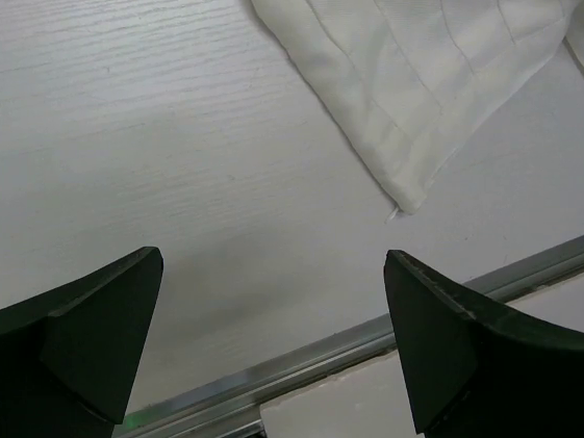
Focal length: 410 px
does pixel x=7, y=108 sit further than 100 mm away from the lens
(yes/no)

yes

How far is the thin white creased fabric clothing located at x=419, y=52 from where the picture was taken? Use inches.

10.8 in

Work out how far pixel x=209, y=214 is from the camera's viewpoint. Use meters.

0.252 m

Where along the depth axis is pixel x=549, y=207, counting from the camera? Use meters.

0.342 m

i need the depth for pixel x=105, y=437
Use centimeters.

10.7 cm

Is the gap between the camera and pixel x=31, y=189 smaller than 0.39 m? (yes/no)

yes

